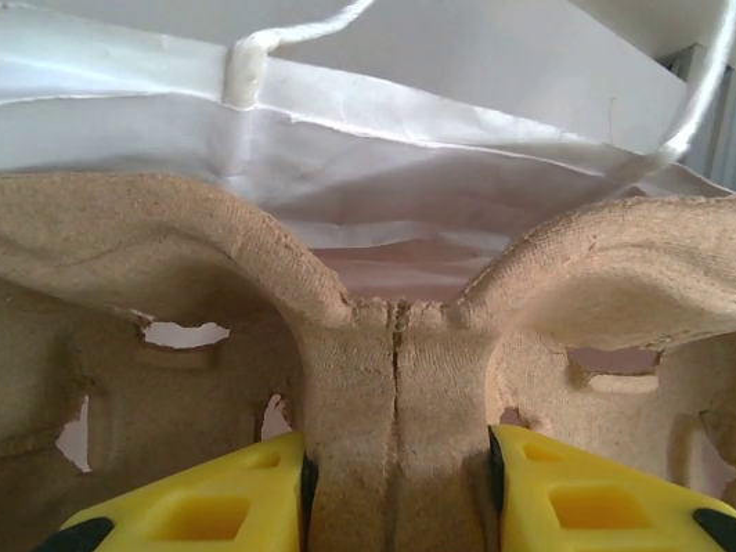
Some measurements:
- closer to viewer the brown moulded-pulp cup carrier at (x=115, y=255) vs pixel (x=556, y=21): the brown moulded-pulp cup carrier at (x=115, y=255)
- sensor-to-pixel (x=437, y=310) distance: 0.079m
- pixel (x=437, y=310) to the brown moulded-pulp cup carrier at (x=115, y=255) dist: 0.051m
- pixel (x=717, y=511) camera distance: 0.062m
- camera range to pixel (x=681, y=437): 0.118m
